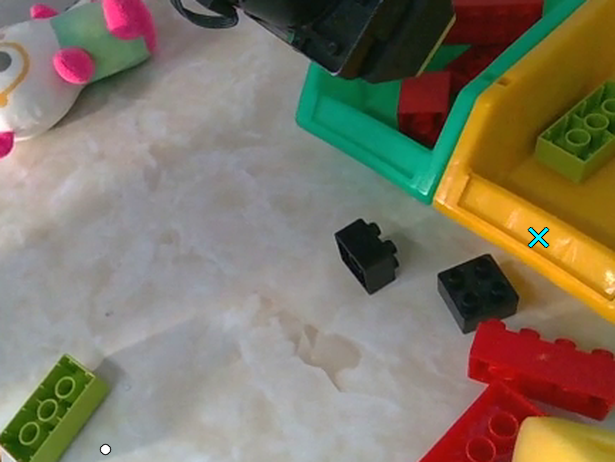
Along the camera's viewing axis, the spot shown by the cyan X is 29.6 cm out.
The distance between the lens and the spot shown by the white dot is 32.0 cm.
